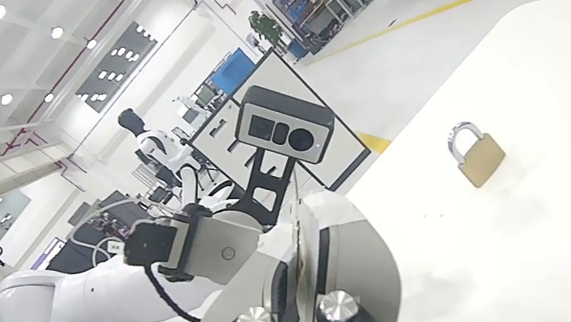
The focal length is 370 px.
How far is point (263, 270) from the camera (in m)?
0.096
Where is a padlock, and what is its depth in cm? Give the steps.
Location: (485, 155)
Endpoints: (458, 165), (489, 135)
Apparent size = √((489 − 458)² + (165 − 135)²) = 43 px
Physical size ≈ 4.3 cm
Distance from the camera = focal length × physical size ÷ apparent size = 370 × 4.3 ÷ 43 = 37.0 cm
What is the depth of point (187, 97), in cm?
585.1
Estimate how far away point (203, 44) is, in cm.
596.3
